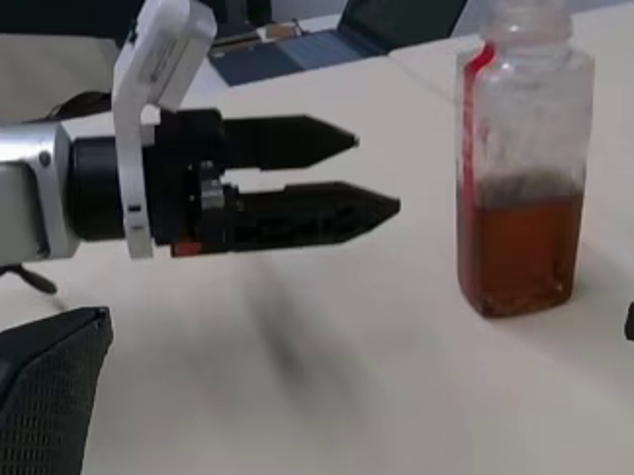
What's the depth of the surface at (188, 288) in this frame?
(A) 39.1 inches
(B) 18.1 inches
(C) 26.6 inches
(B)
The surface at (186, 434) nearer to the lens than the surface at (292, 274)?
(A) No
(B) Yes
(B)
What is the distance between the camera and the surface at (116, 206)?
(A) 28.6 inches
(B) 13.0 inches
(B)
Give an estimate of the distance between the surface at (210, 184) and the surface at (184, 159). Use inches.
0.6 inches
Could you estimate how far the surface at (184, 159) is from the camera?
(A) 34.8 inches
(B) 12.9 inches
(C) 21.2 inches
(B)
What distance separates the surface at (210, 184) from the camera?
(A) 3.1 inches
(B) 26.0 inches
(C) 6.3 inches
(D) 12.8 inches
(D)
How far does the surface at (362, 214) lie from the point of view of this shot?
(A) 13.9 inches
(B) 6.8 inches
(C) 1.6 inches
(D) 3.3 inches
(A)
